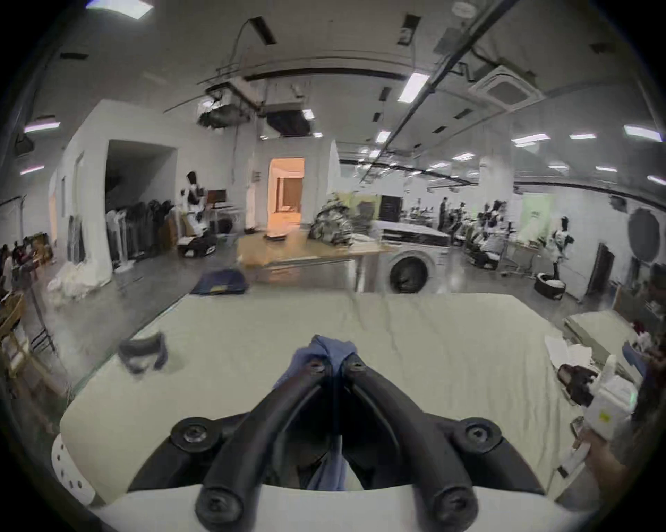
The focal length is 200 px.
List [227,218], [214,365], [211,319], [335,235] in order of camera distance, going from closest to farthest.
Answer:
[214,365] < [211,319] < [335,235] < [227,218]

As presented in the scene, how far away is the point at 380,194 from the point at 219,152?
5986 mm

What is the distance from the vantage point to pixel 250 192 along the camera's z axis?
18.291ft

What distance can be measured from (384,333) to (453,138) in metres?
8.928

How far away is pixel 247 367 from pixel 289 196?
6478mm

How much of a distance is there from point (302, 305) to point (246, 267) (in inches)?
12.09

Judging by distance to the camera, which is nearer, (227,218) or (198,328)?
(198,328)

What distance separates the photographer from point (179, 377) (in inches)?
14.18

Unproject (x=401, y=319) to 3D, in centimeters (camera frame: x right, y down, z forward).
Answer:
(28.1, 21.8, 75.9)

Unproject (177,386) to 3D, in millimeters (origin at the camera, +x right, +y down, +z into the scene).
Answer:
(-391, 303, 334)

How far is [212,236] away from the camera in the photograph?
128.20 inches

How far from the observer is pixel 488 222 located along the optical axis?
3.499 meters

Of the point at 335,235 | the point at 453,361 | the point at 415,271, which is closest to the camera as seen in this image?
the point at 453,361

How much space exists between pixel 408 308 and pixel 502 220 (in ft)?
13.892

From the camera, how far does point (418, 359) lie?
541 mm

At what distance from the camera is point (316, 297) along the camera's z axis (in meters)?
0.896

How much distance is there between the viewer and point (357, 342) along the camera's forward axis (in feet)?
2.025

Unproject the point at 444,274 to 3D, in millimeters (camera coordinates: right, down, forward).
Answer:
(941, 67, 1507)

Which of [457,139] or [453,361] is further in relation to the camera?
[457,139]

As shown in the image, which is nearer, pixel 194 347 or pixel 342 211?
pixel 194 347

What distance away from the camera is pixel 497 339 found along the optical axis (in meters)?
0.585

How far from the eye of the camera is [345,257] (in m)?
1.109

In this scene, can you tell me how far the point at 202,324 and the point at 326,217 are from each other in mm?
951
